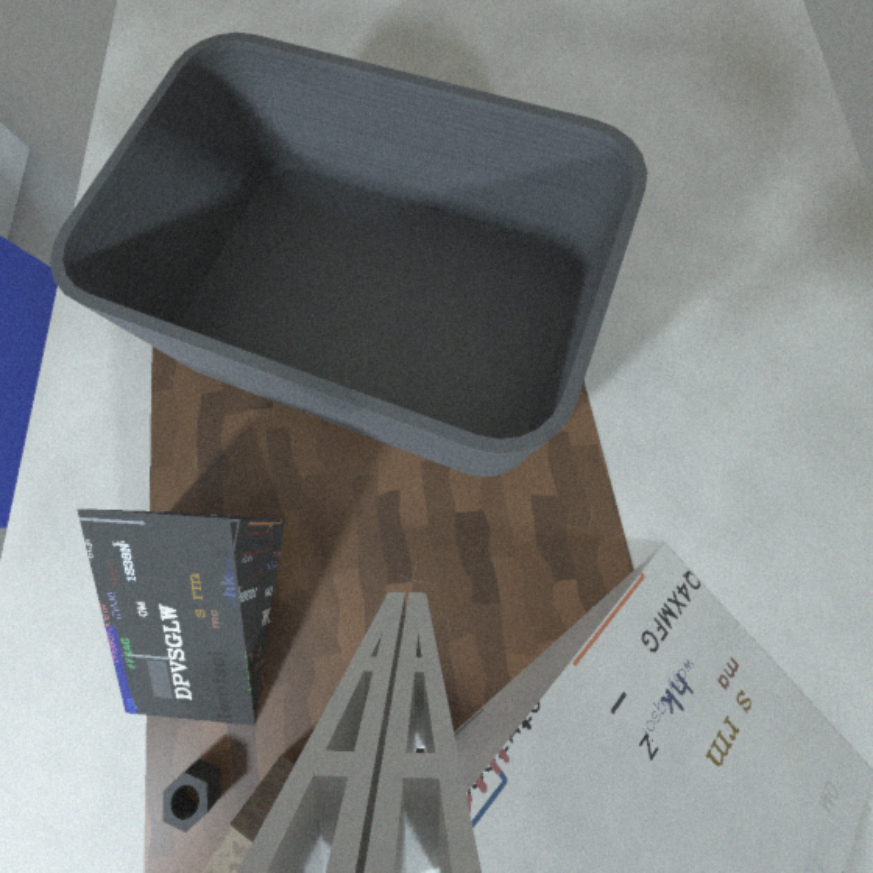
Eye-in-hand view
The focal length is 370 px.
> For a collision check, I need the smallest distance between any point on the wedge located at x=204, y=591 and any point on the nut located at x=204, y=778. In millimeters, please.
approximately 15 mm
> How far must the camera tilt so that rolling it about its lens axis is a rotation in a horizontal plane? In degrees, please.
approximately 13°
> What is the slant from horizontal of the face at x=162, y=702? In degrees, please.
approximately 28°
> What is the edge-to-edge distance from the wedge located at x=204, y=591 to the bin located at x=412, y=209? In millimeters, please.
approximately 56 mm
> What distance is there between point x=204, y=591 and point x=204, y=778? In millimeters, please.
approximately 85 mm
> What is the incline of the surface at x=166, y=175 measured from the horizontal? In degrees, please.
approximately 90°
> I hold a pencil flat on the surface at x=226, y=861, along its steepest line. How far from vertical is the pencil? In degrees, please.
approximately 90°
